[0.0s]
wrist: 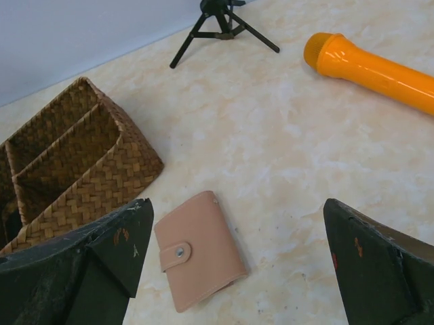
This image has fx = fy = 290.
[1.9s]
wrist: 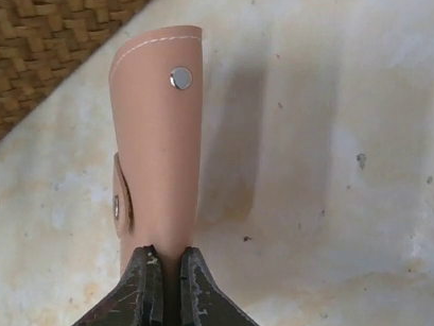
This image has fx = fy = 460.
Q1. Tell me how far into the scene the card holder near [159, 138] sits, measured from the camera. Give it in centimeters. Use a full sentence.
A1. The card holder near [159, 138] appears at a camera distance of 13.7 centimetres.

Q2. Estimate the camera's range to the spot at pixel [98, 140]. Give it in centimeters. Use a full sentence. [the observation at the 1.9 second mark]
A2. The spot at pixel [98, 140] sits 27.4 centimetres from the camera.

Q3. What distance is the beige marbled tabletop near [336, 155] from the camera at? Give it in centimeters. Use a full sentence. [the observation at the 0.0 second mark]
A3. The depth of the beige marbled tabletop near [336, 155] is 30.6 centimetres.

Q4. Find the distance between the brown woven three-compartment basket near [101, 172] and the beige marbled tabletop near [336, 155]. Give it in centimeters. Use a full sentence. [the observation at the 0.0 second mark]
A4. The beige marbled tabletop near [336, 155] lies at a distance from the brown woven three-compartment basket near [101, 172] of about 26.3 centimetres.

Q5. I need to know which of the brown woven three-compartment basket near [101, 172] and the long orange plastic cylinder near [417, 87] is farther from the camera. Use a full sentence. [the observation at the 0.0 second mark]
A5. Of the pair the brown woven three-compartment basket near [101, 172] and the long orange plastic cylinder near [417, 87], the one farther out is the brown woven three-compartment basket.

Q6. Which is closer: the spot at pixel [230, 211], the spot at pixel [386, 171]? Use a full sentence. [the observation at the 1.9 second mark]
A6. Of the spot at pixel [230, 211] and the spot at pixel [386, 171], nearest the camera position is the spot at pixel [386, 171].

